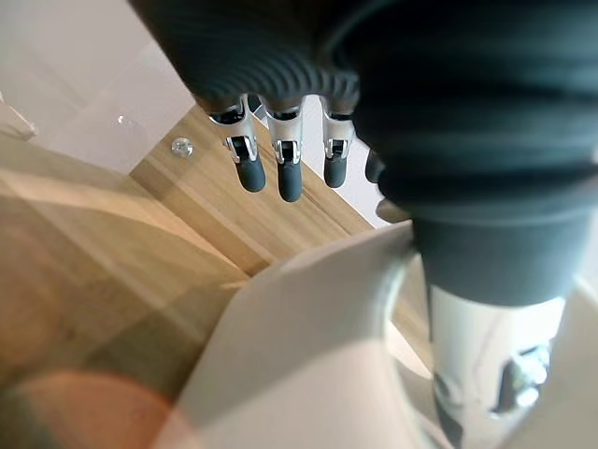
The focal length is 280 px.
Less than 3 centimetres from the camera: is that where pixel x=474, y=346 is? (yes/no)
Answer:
No
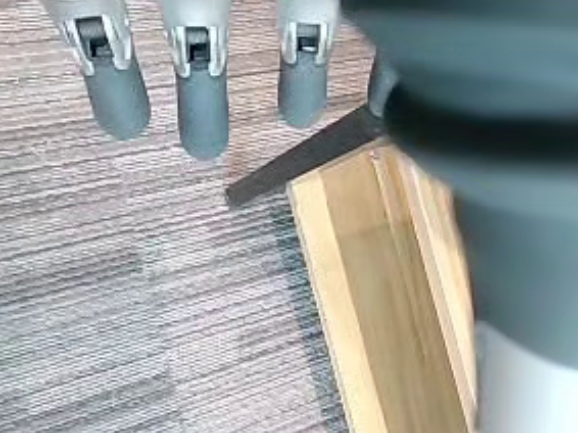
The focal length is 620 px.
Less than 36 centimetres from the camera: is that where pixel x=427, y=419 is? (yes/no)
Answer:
No
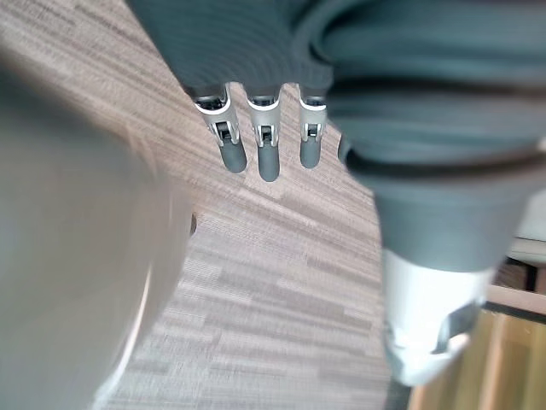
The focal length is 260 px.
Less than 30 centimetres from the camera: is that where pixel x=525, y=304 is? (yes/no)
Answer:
No
